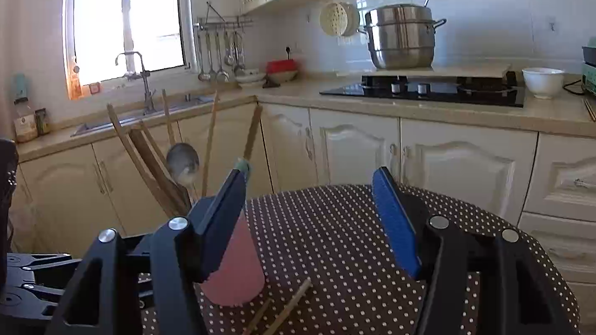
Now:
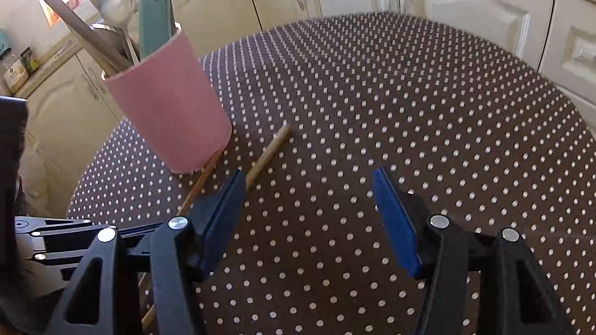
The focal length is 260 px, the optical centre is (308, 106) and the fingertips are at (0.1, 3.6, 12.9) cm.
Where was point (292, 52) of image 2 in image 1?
[312, 219]
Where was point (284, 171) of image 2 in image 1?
[310, 313]
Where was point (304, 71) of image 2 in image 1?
[323, 238]
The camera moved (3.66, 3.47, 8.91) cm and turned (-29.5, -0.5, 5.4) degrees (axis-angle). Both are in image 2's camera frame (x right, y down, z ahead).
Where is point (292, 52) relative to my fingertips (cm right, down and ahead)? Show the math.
In image 1: (312, 219)
Lens distortion: small
Without the rotation = (312, 219) rotated by (29.5, 0.5, -5.4) degrees = (318, 78)
Parallax in x = 318 - 292 = 26 px
Pixels from centre = 318 - 308 = 10 px
Depth = (focal length * move right - pixels from centre * move ahead) / parallax = (260 * 3.66 - 10 * 8.91) / 26 = (951.6 - 89.1) / 26 = 862.5 / 26 = 33.2 cm
Right of the camera = (x - centre x) * depth / focal length = (292 - 308) * 33.2 / 260 = -2.0 cm
Down from the camera = (y - centre y) * depth / focal length = (52 - 106) * 33.2 / 260 = -6.9 cm
From the fingertips = (right, down, depth) - fingertips = (-2.0, -6.9, 33.2) - (0.1, 3.6, 12.9) = (-2.1, -10.5, 20.3) cm
Is that point where the fingertips would close? no
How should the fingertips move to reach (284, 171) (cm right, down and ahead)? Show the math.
In image 1: (310, 313)
Lens distortion: too large to triangulate
Depth ≈ 19.4 cm
Right of the camera ≈ -1.8 cm
Down from the camera ≈ 5.0 cm
From the fingertips = (right, down, depth) - fingertips = (-1.8, 5.0, 19.4) - (0.1, 3.6, 12.9) = (-1.9, 1.4, 6.5) cm
Is that point where the fingertips would close? no
